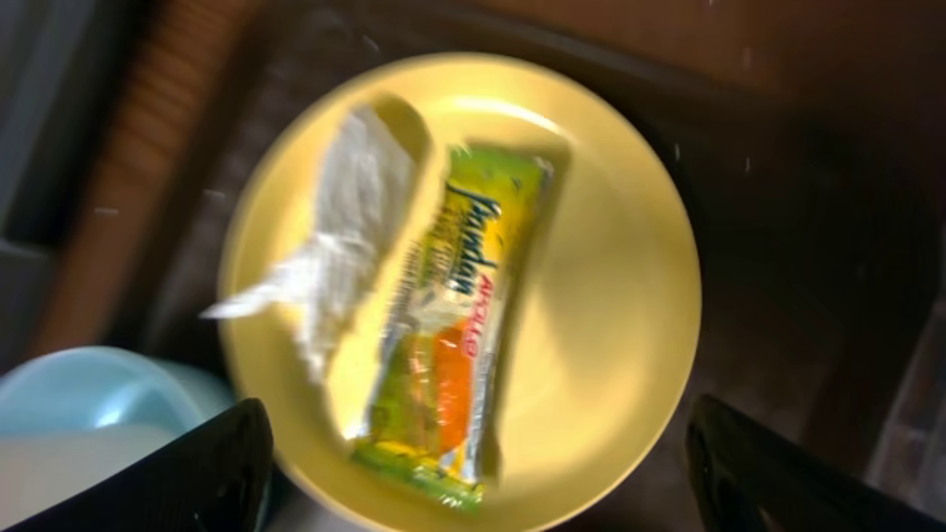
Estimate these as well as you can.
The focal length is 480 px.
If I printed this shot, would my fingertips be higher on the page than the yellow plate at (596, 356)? No.
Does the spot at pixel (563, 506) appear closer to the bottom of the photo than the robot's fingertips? Yes.
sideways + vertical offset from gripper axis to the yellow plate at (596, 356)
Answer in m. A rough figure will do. Right by 0.05 m, down by 0.04 m.
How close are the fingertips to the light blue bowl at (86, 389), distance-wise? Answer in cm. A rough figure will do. Around 19 cm.
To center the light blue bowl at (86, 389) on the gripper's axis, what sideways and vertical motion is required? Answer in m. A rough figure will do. Left by 0.16 m, down by 0.06 m.
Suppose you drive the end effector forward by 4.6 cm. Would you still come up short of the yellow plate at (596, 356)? Yes.
